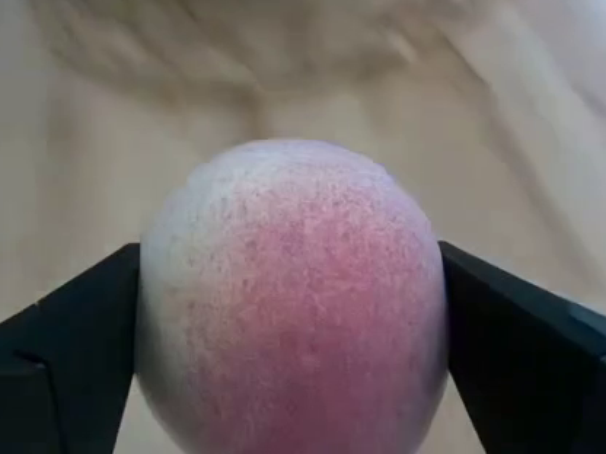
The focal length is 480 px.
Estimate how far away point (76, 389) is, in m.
0.069
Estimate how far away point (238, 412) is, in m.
0.079
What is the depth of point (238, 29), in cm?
24.2
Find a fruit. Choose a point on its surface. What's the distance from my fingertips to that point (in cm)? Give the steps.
Where the fingertips would meet: at (303, 277), depth: about 10.9 cm
Fruit: at (293, 335), depth: about 7.9 cm
Forward = object depth - fingertip depth = 7.9 - 10.9 = -3.0 cm
Right of the fingertips: about -0.5 cm
Down from the fingertips: about 0.5 cm
Straight-line distance = sqrt(forward^2 + right^2 + down^2) = sqrt((-3.0)^2 + (-0.5)^2 + 0.5^2) = 3.1 cm
